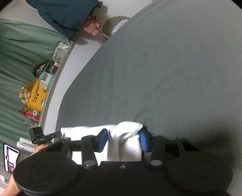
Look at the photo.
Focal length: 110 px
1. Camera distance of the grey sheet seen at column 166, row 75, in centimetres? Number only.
15.5
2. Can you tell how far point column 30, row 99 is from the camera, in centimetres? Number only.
93.7
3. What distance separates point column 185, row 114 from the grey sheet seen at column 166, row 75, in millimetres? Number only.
68
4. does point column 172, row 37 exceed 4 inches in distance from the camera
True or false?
True
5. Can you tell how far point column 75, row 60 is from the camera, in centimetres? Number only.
108.6
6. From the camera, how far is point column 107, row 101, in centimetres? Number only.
26.3
